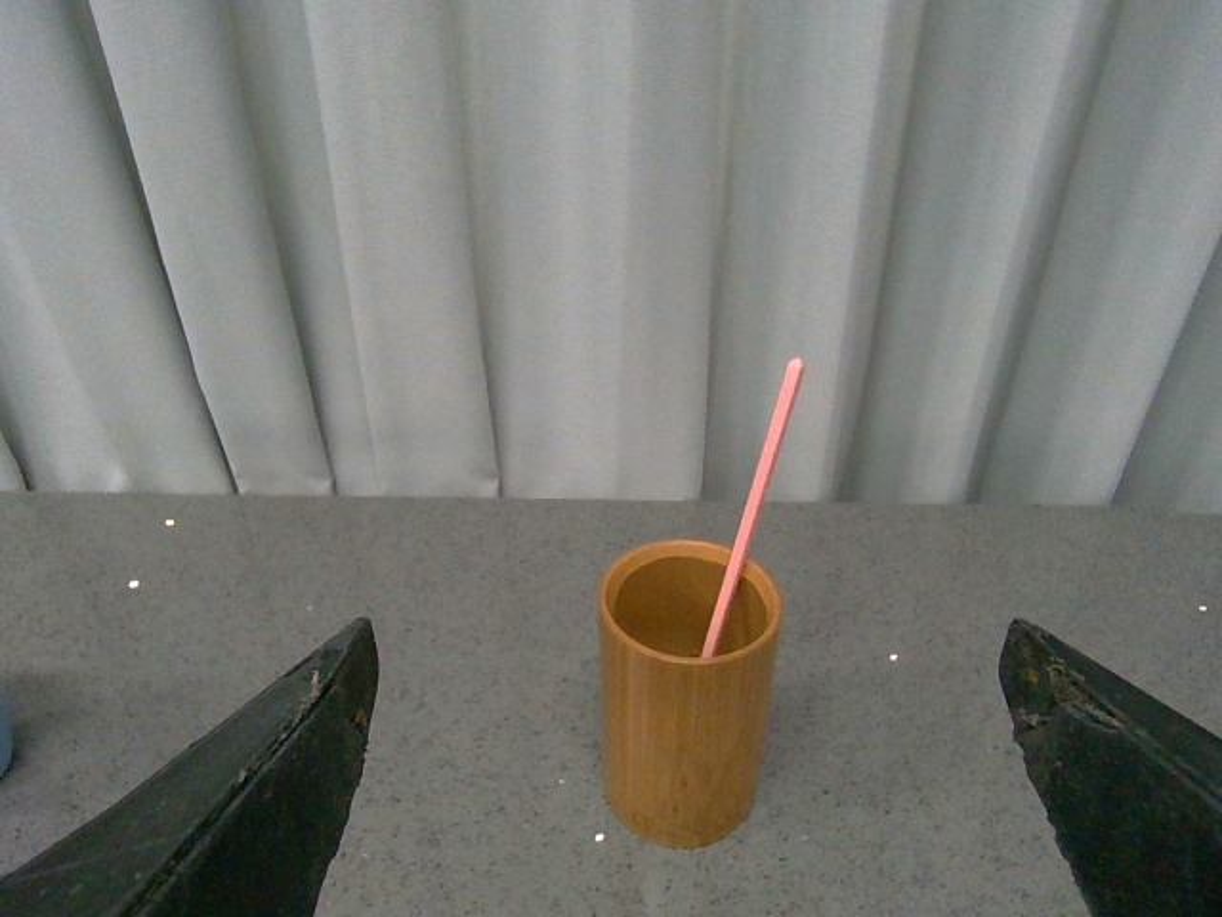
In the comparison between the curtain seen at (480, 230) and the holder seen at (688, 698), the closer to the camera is the holder.
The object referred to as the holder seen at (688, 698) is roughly 149mm long.
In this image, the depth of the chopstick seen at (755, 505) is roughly 348mm.
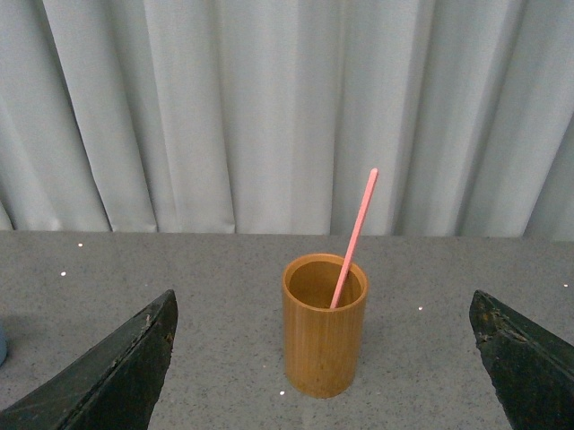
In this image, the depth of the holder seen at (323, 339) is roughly 326mm.
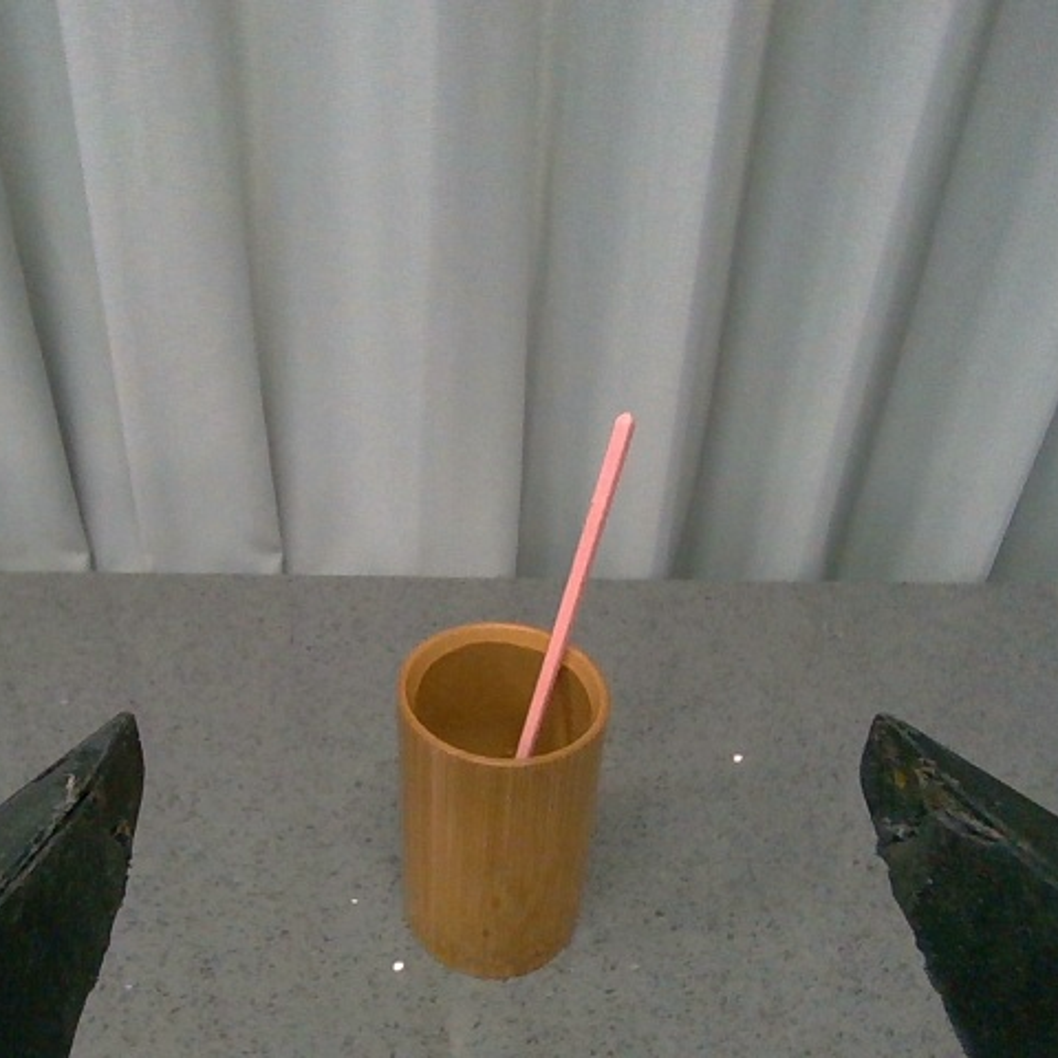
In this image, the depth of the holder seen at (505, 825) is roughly 323mm.
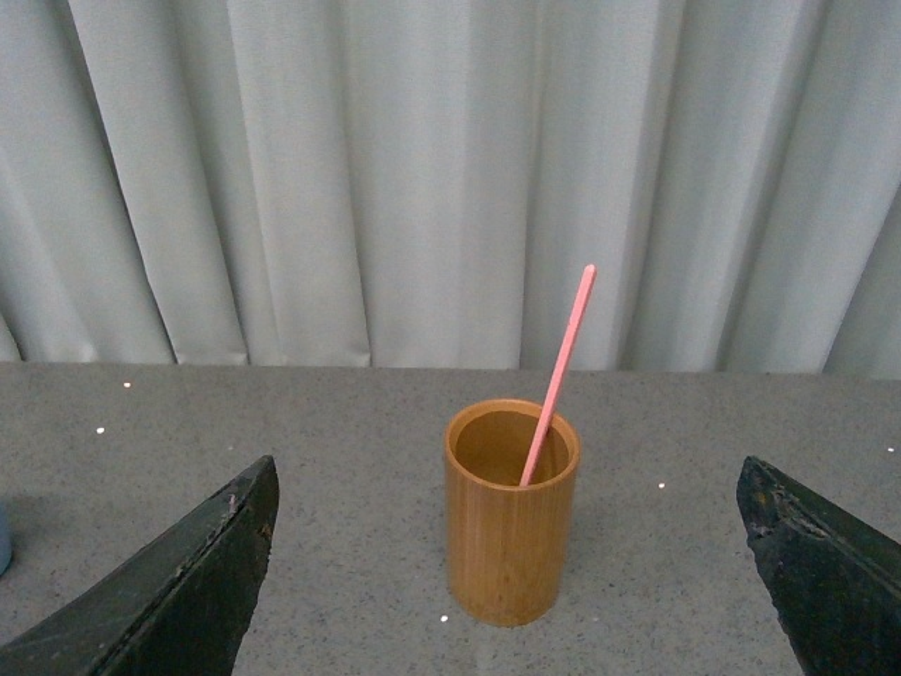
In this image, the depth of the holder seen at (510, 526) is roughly 321mm.
